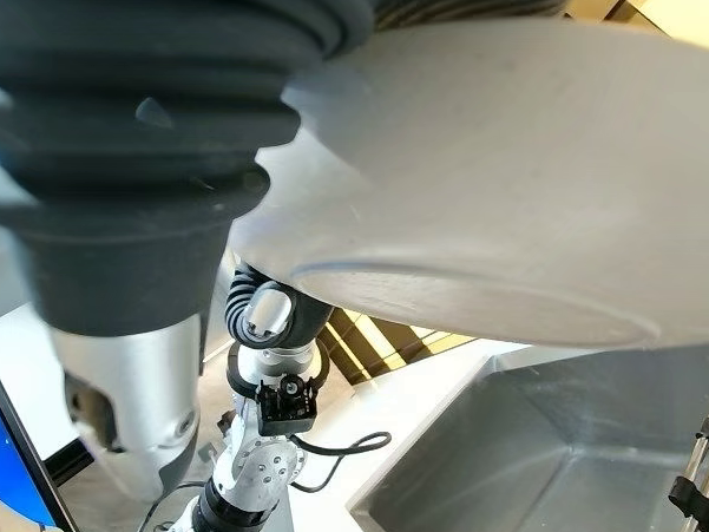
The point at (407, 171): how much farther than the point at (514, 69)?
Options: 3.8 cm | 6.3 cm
3.8 cm
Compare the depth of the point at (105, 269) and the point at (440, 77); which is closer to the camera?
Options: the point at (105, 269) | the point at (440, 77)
the point at (105, 269)
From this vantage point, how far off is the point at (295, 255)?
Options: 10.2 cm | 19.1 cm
19.1 cm
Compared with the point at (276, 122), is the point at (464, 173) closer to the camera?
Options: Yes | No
No
